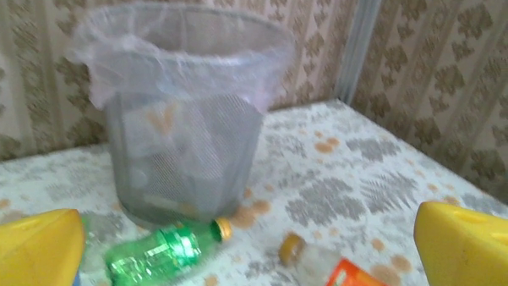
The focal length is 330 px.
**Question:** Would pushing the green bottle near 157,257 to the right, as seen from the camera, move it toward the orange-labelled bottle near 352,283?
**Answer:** yes

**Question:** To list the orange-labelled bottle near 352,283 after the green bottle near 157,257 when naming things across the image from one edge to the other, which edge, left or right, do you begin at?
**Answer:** left

